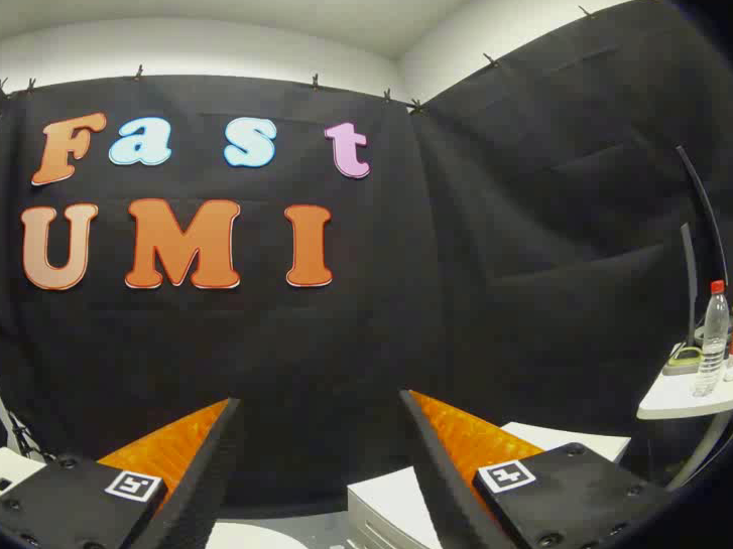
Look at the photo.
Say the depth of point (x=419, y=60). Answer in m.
2.322 metres, roughly.

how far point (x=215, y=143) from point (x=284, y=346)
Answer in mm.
Around 965 millimetres.

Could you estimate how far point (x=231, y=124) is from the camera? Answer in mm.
I'd say 1194 millimetres.

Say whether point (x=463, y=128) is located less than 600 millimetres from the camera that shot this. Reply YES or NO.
NO.

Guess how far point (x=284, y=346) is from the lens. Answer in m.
Looks like 1.144 metres.

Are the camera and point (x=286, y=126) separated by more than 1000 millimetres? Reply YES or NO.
YES.

